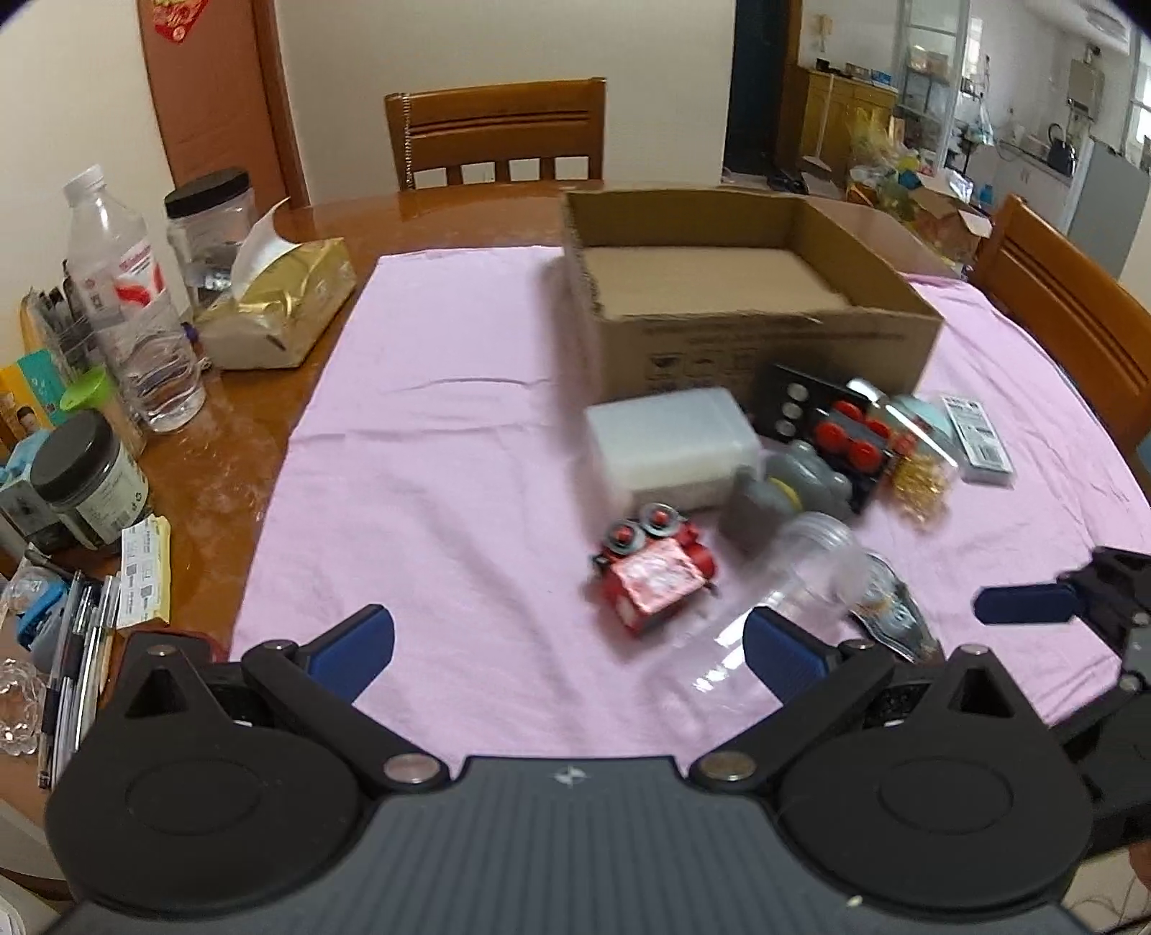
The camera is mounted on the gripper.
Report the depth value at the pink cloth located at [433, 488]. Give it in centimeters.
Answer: 30.0cm.
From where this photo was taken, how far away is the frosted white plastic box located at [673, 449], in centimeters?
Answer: Its depth is about 26.5cm.
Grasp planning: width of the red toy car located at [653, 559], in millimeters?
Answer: Roughly 52mm.
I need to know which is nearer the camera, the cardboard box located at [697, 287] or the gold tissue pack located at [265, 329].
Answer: The gold tissue pack, by the look of it.
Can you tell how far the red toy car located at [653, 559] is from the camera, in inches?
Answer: Estimated at 9.3in.
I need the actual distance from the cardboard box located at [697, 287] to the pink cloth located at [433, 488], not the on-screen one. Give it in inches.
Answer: It's about 11.1in.
